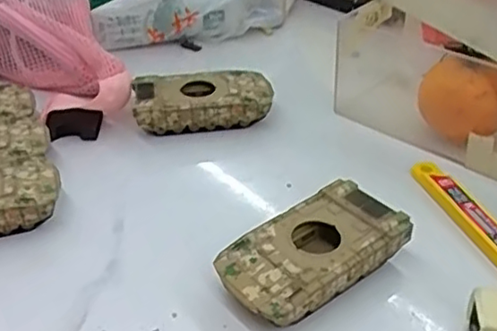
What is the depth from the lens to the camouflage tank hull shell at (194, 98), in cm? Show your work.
Edge pixels: (132, 106), (273, 96)
Actual span across the line of sight: about 10.1 cm
Span in pixels = sqrt((273 - 132)^2 + (106 - 96)^2) = 141 px
Focal length: about 630 px
Depth = focal length * actual span / span in pixels = 630 * 10.1 / 141 = 45.1 cm
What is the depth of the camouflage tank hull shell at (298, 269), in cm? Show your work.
Edge pixels: (238, 300), (384, 203)
Actual span across the line of sight: about 8.9 cm
Span in pixels = sqrt((384 - 238)^2 + (300 - 203)^2) = 175 px
Depth = focal length * actual span / span in pixels = 630 * 8.9 / 175 = 32.0 cm
